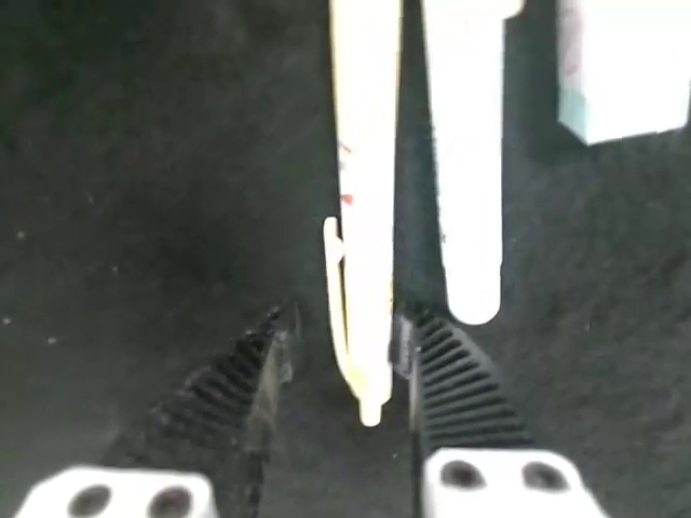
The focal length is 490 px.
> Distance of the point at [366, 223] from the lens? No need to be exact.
4 in or so.
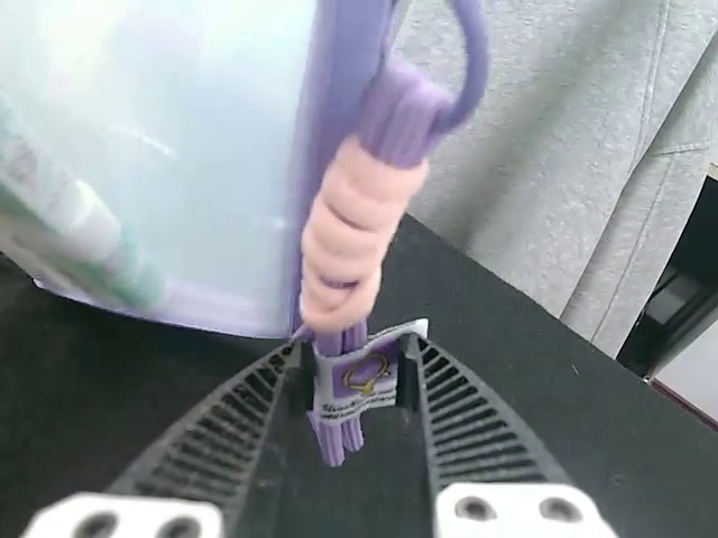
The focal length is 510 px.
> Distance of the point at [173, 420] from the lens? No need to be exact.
8 in or so.
